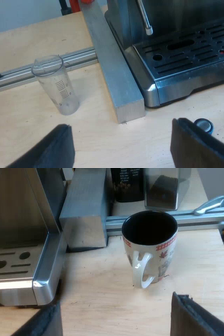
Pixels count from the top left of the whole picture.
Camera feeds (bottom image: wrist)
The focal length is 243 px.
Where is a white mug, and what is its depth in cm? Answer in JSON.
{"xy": [150, 245], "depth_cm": 33.5}
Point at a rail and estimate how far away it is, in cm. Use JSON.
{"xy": [199, 218], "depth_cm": 47.5}
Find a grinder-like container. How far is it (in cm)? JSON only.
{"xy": [162, 187], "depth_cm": 51.5}
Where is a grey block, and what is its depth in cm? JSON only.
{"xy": [84, 208], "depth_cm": 46.1}
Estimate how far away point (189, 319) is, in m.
0.098
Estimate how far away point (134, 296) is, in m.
0.403
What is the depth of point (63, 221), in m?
0.453
